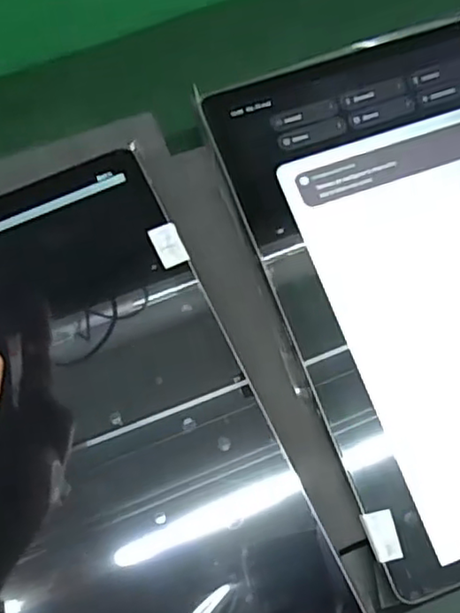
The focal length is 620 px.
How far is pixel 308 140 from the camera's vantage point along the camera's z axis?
318mm

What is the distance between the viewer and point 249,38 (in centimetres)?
66.2

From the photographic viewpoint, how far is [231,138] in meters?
0.32

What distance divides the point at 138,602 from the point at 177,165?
20.2 cm

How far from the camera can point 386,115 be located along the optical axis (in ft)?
1.05

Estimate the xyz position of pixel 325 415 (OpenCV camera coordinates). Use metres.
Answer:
(0.042, 0.048, 0.263)

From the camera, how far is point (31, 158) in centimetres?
33.2

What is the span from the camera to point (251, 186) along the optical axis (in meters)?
0.31

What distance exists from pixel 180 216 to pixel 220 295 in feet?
0.14

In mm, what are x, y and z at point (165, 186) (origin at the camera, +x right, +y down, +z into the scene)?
(-28, -54, 316)

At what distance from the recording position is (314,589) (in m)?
0.23

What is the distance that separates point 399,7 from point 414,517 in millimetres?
543

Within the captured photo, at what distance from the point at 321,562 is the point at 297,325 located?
10.3 centimetres

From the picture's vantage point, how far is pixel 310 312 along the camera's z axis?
28.2cm

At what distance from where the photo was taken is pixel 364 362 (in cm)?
27.1

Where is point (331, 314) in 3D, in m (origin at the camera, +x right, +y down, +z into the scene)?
(0.047, 0.005, 0.281)

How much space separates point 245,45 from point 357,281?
1.468 ft
